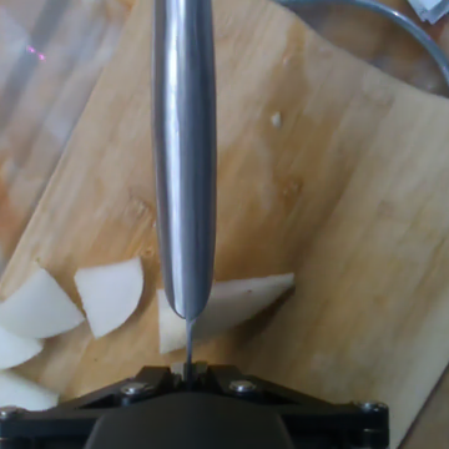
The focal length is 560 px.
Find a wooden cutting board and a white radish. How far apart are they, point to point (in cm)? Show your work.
Wooden cutting board: pixel (383, 191), depth ≈ 29.5 cm
White radish: pixel (39, 313), depth ≈ 28.0 cm
Offset in the image plane ≈ 18.6 cm
Depth offset = 29.5 - 28.0 = 1.5 cm
Straight-line distance = sqrt(offset in the image plane^2 + depth offset^2) = sqrt(18.6^2 + 1.5^2) = 18.7 cm
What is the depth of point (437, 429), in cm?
33.4
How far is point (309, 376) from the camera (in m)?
0.31
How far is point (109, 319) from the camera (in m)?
0.29
